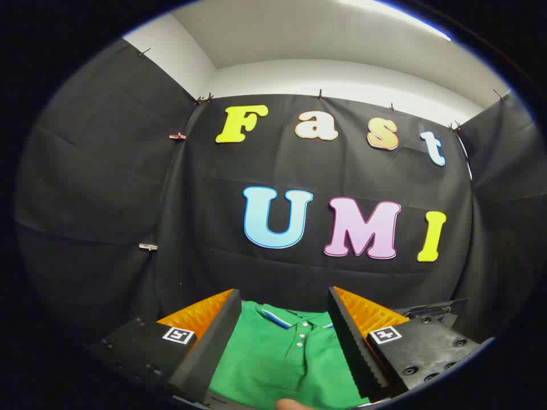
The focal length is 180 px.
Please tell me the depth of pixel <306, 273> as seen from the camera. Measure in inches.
around 30in
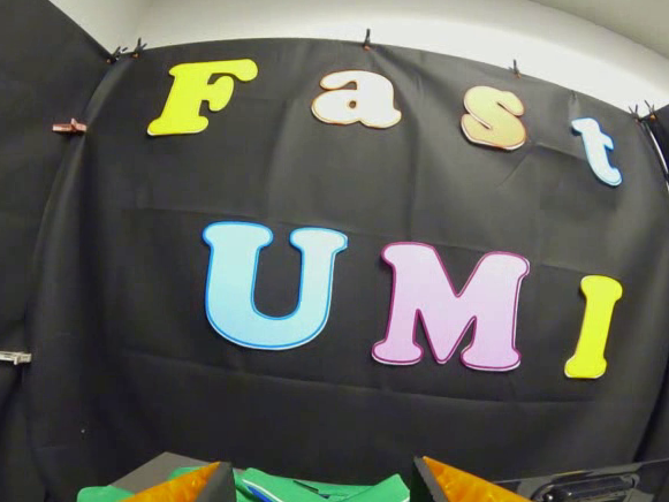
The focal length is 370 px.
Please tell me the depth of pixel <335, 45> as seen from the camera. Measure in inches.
around 39in
